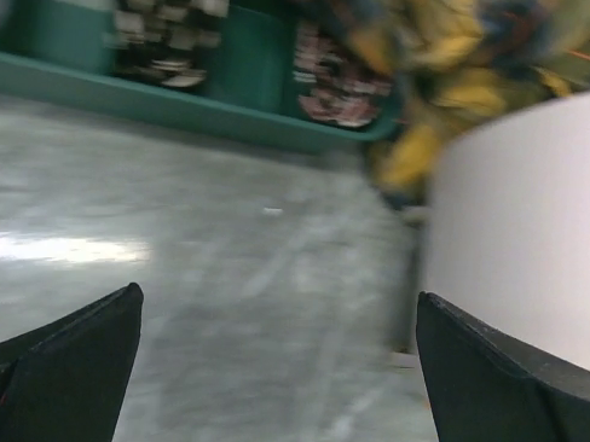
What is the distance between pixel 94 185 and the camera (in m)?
0.332

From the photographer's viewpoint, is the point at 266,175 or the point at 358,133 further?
the point at 266,175

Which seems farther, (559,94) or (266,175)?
(559,94)

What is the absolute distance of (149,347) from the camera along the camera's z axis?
0.330 metres

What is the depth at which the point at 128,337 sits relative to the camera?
0.136 meters

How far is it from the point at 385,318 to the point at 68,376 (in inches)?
12.73

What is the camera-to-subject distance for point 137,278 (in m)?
0.333

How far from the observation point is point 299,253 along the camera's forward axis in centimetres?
37.6

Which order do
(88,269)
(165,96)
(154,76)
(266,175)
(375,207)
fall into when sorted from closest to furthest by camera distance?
(165,96)
(154,76)
(88,269)
(266,175)
(375,207)

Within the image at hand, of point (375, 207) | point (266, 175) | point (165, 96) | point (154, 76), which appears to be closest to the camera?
point (165, 96)

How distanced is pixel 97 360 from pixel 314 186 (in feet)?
0.945

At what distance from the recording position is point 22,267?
1.018 ft

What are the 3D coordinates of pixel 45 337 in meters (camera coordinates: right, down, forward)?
(-0.053, 0.025, 0.100)

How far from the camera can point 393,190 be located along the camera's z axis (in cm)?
38.7

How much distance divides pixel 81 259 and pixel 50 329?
23.5 cm

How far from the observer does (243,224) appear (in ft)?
1.195

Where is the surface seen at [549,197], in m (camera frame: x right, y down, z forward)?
(0.137, -0.013, 0.254)

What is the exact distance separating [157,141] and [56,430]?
0.279 m

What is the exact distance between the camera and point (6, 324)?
30.3cm

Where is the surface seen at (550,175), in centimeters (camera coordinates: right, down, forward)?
(13.9, -2.5, 25.6)

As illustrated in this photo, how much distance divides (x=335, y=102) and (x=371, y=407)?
244 mm

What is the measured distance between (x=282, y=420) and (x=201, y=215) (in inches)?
6.62

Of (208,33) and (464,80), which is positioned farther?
(464,80)
